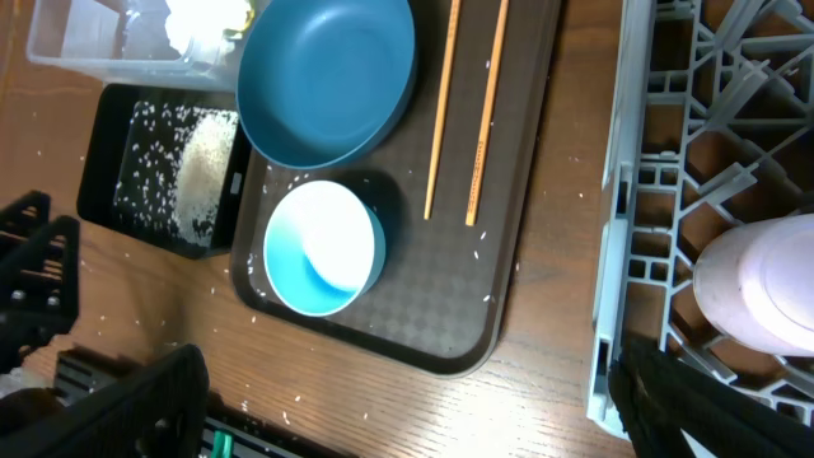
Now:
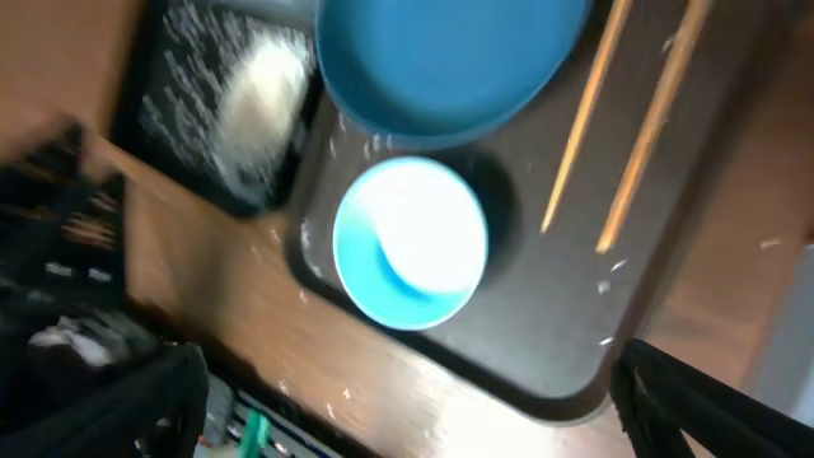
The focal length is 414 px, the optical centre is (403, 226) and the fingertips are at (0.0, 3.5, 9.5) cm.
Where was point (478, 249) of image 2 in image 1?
[375, 244]
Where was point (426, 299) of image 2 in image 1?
[346, 295]
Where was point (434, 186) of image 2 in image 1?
[333, 200]
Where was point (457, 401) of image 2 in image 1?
[385, 381]
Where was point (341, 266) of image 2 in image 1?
[273, 279]
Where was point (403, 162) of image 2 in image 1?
[308, 186]
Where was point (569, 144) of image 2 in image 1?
[433, 149]
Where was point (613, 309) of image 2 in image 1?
[486, 271]
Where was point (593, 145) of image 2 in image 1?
[448, 148]
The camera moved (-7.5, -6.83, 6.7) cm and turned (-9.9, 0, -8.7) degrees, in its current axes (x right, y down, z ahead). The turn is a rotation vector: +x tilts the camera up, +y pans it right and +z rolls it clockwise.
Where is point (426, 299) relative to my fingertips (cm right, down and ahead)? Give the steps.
Same point in image 1: (346, 295)
Lens distortion: small
With the camera's turn undone = (346, 295) rotated by (9.9, 0, 8.7) degrees = (342, 214)
Parallax in y = 214 - 299 = -85 px
Pixels from centre = 214 - 226 = -12 px
Depth = (focal length * move down - pixels from centre * move ahead) / parallax = (414 * (-6.83) - (-12) * 6.7) / (-85) = (-2827.62 - (-80.4)) / (-85) = -2747.22 / (-85) = 32.3 cm
Right of the camera = (x - centre x) * depth / focal length = (426 - 403) * 32.3 / 414 = 1.8 cm
Down from the camera = (y - centre y) * depth / focal length = (299 - 226) * 32.3 / 414 = 5.7 cm
Offset = (right, down, depth) - fingertips = (1.8, 5.7, 32.3) - (0.0, 3.5, 9.5) = (1.8, 2.2, 22.8) cm
Between the fingers? no
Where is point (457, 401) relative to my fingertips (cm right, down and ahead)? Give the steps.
Same point in image 1: (385, 381)
Lens distortion: small
With the camera's turn undone = (385, 381) rotated by (9.9, 0, 8.7) degrees = (369, 300)
Parallax in y = 300 - 401 = -101 px
Pixels from centre = 300 - 226 = 74 px
Depth = (focal length * move down - pixels from centre * move ahead) / parallax = (414 * (-6.83) - 74 * 6.7) / (-101) = (-2827.62 - 495.8) / (-101) = -3323.42 / (-101) = 32.9 cm
Right of the camera = (x - centre x) * depth / focal length = (457 - 403) * 32.9 / 414 = 4.3 cm
Down from the camera = (y - centre y) * depth / focal length = (401 - 226) * 32.9 / 414 = 13.9 cm
Offset = (right, down, depth) - fingertips = (4.3, 13.9, 32.9) - (0.0, 3.5, 9.5) = (4.3, 10.4, 23.4) cm
Between the fingers? no
